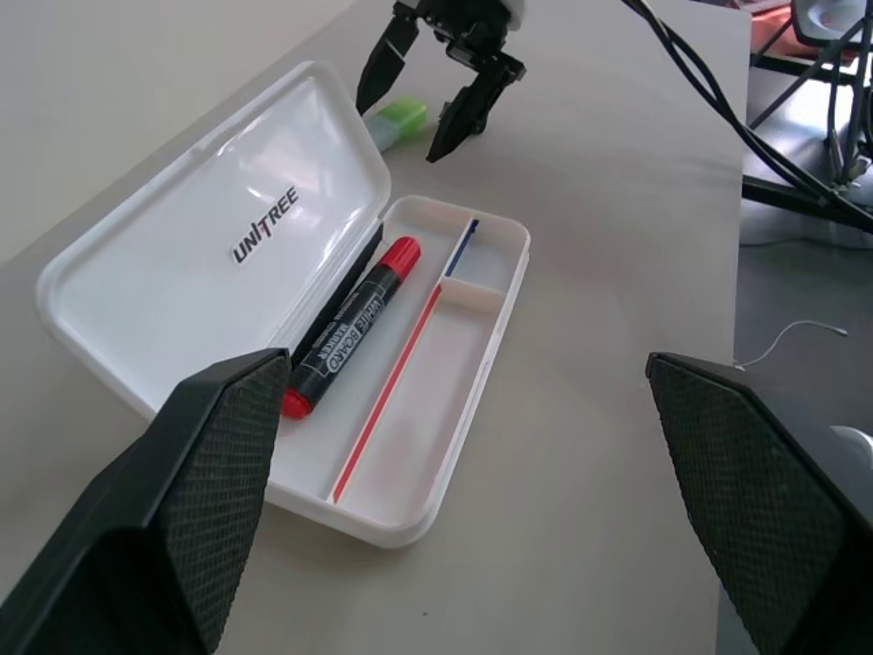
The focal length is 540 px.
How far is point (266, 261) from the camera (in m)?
0.27
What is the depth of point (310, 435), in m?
0.24
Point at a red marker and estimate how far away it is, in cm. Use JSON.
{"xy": [362, 307], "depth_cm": 28.1}
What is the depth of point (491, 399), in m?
0.25
